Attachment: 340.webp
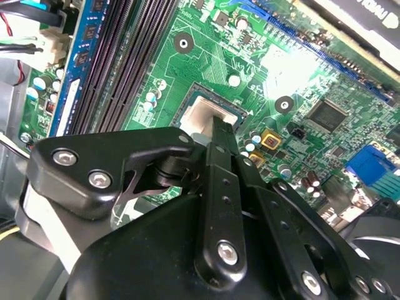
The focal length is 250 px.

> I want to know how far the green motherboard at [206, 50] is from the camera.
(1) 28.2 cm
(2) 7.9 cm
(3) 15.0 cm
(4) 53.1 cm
(3)
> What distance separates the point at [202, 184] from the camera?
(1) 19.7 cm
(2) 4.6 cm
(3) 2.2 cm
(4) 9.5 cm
(4)
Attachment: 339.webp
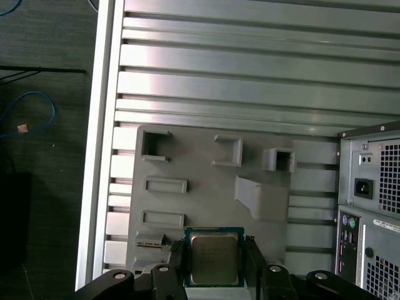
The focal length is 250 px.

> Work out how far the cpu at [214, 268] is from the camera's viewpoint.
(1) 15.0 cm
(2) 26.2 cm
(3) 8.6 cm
(1)
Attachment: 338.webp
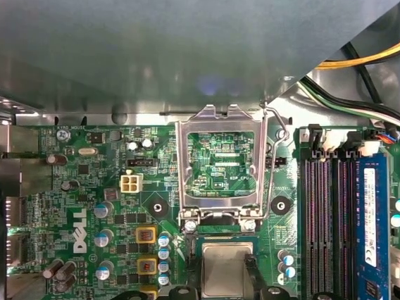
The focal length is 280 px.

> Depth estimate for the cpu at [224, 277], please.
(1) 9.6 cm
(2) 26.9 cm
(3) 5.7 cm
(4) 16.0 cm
(4)
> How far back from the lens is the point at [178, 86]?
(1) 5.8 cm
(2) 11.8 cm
(2)
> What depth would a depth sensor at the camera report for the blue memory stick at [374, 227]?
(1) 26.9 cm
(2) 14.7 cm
(2)
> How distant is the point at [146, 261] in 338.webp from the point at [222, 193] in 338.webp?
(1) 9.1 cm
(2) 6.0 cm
(2)
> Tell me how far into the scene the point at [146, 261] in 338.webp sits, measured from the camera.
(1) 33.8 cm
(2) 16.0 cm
(2)
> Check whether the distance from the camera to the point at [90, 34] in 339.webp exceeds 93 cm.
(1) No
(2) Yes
(2)
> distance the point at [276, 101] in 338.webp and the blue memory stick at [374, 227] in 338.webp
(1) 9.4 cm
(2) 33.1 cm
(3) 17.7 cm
(1)
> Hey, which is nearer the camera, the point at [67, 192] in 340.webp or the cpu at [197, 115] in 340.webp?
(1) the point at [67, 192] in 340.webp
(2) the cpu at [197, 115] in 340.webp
(1)
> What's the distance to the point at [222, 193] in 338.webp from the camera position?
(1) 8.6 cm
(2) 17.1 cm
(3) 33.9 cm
(2)
